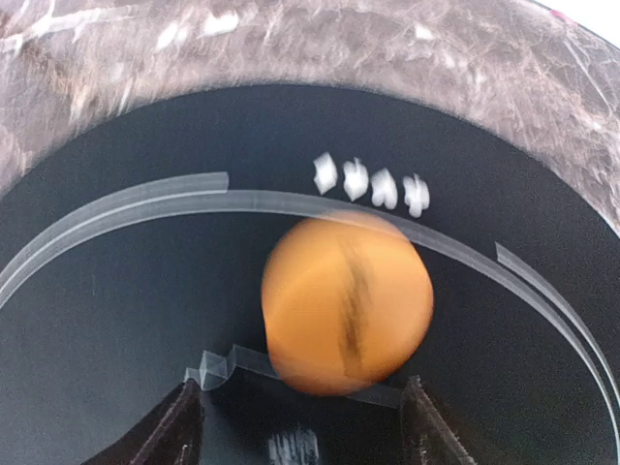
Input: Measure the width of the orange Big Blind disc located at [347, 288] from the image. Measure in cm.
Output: 5.3
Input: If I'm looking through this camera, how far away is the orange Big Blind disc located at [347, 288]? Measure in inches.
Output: 3.8
